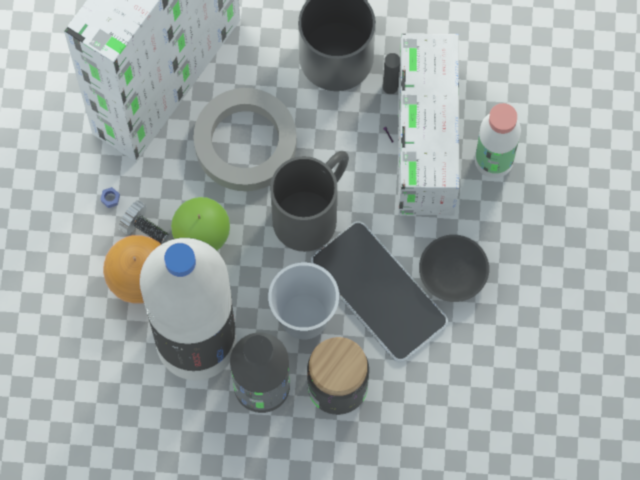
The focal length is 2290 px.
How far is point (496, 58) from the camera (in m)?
2.597
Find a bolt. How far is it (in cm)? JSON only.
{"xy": [141, 223], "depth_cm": 251.2}
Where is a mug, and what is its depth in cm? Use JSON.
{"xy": [306, 200], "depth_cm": 254.2}
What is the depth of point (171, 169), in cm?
255.7
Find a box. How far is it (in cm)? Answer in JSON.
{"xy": [428, 124], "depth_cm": 247.2}
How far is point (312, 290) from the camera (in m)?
2.495
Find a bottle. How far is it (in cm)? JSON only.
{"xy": [189, 308], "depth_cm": 224.9}
